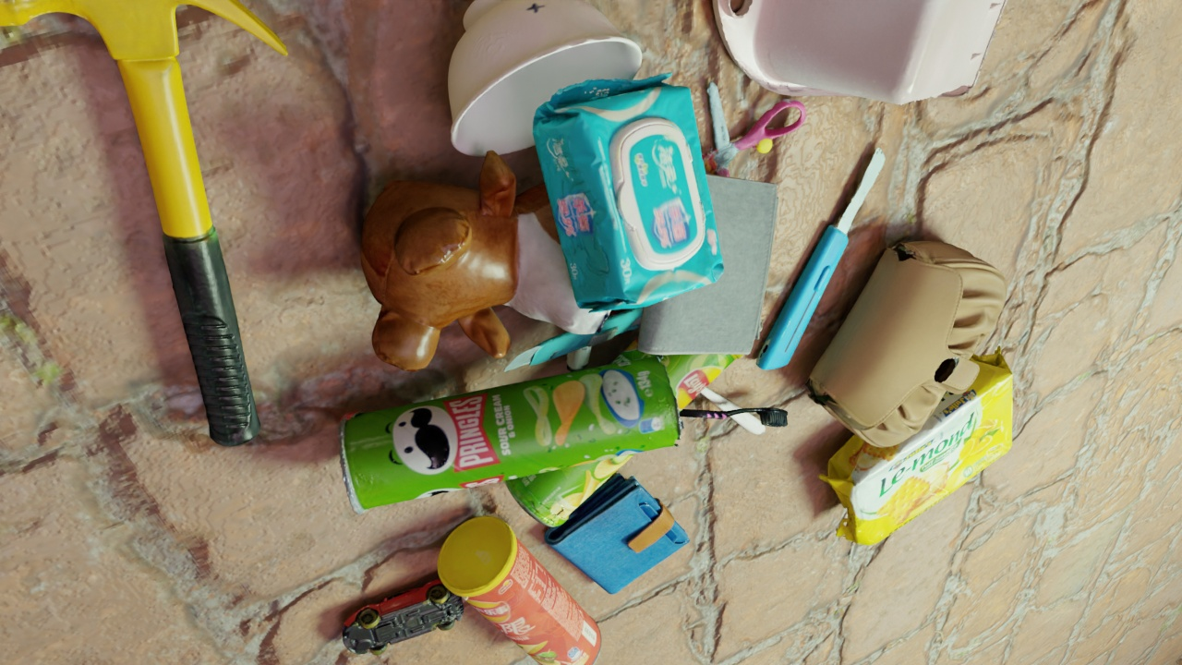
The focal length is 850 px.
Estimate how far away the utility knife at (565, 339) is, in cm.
62.4
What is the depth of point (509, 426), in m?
0.572
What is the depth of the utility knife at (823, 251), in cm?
74.9
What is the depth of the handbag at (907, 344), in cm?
80.6
